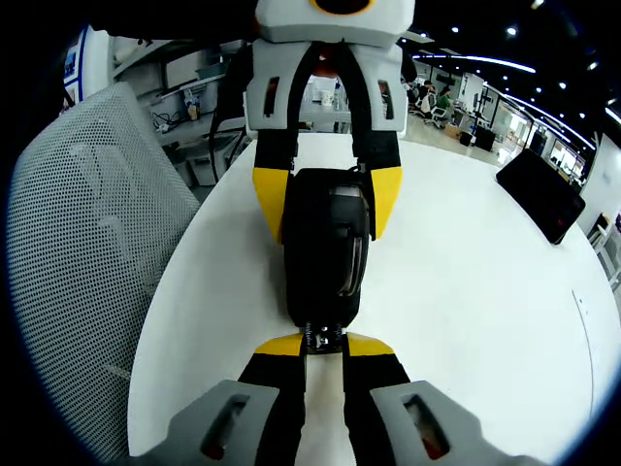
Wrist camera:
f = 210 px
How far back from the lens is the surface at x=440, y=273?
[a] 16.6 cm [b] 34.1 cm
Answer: a
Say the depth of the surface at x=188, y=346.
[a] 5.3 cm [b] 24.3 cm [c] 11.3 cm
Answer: c
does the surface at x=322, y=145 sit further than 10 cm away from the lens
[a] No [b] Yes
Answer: b
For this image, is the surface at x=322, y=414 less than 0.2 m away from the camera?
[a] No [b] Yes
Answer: b
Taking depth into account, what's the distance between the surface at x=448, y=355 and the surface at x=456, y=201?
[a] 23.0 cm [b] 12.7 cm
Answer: a
